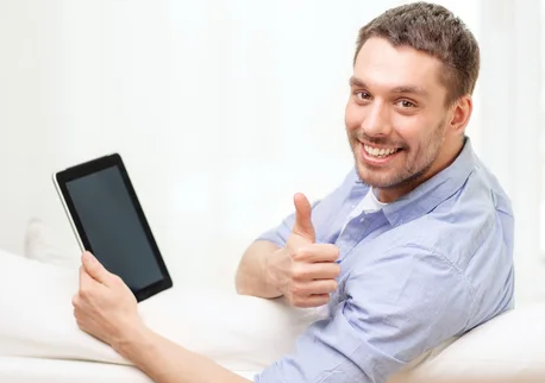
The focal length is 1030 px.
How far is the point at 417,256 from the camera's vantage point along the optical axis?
1464 millimetres

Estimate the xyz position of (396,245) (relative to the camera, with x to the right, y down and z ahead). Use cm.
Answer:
(18, 8, 150)

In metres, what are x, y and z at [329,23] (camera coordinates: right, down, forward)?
(0.17, -0.51, 3.11)

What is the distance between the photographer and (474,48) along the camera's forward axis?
168 centimetres

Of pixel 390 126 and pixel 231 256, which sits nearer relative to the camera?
pixel 390 126

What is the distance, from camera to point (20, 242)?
11.1 ft

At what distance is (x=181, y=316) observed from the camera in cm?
160

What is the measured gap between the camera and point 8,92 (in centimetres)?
336

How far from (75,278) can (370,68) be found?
1.99ft

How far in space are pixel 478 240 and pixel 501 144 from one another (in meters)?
1.63

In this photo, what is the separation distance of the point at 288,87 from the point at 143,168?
53cm

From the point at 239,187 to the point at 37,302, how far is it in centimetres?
163

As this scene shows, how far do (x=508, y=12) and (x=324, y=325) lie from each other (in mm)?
1830

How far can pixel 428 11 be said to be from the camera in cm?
166

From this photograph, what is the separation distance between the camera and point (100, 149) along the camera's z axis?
10.9ft

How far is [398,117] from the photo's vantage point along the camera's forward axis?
1.62 metres

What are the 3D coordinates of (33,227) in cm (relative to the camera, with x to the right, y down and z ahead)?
(-53, 8, 232)

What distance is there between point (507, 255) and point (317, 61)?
1.58m

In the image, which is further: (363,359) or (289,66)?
(289,66)

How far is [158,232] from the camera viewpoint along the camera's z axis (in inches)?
129

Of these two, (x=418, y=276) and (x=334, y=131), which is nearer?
(x=418, y=276)
